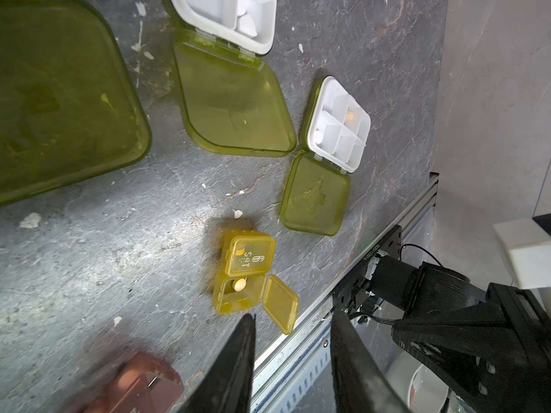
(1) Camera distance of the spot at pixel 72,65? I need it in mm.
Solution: 111 mm
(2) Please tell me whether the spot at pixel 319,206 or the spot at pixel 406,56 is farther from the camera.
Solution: the spot at pixel 406,56
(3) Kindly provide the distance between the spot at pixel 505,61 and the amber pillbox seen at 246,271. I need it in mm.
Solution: 551 mm
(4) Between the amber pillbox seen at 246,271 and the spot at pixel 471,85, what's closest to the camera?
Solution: the amber pillbox seen at 246,271
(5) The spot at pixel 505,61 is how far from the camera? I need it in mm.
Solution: 369 mm
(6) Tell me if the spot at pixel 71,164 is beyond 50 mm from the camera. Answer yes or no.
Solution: yes
